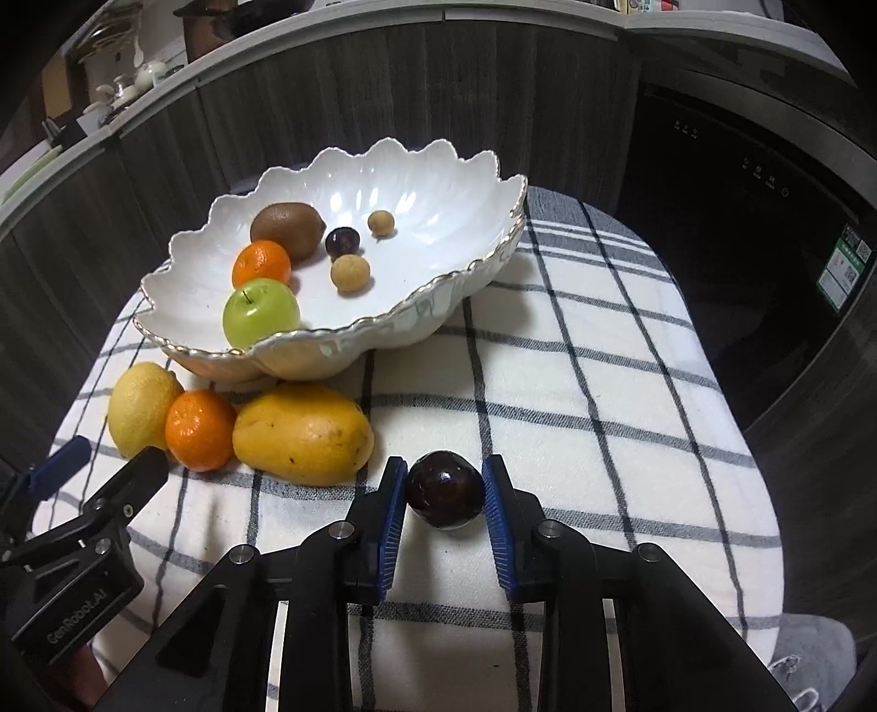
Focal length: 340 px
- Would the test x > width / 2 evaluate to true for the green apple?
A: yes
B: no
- B
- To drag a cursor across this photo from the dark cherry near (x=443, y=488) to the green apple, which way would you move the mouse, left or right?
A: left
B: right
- A
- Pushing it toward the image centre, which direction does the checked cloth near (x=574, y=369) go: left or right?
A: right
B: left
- B
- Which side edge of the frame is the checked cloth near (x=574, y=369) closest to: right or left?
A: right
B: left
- A
